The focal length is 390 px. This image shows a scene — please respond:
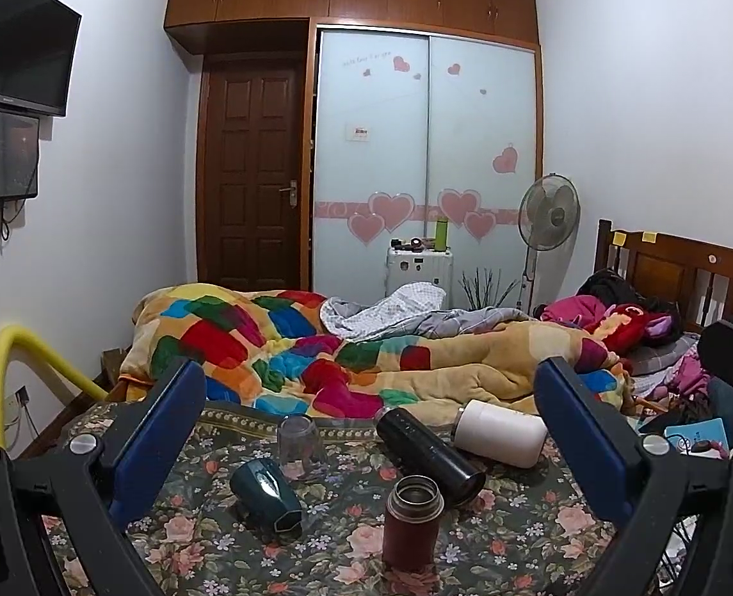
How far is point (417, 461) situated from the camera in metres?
0.518

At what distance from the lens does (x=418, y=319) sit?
1156 mm

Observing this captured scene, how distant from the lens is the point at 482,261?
2488mm

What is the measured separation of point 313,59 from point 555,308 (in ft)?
6.372

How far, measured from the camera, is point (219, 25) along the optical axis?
6.500ft

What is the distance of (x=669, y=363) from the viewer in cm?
106.5

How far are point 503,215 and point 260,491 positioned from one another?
93.50 inches

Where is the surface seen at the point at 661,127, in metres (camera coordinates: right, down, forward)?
(1.267, -0.681, 1.209)

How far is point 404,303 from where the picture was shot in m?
1.334

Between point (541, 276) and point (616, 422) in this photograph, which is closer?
point (616, 422)

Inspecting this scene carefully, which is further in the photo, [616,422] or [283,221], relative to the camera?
[283,221]

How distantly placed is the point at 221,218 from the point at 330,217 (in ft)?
3.417

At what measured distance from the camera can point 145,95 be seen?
1874mm

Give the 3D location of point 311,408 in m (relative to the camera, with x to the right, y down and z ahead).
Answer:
(-0.118, 0.240, 0.828)

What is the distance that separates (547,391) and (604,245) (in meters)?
1.934

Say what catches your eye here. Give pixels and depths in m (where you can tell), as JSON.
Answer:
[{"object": "yellow rail", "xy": [18, 337]}, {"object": "dark teal cup", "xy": [265, 496], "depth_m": 0.426}, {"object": "white flask", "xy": [499, 433], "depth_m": 0.532}, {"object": "colourful quilt", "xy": [343, 355]}, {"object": "black flask", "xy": [428, 456], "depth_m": 0.510}, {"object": "maroon flask", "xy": [412, 523], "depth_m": 0.344}]

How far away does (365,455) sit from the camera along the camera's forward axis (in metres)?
0.583

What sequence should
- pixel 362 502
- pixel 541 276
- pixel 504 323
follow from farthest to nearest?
pixel 541 276, pixel 504 323, pixel 362 502
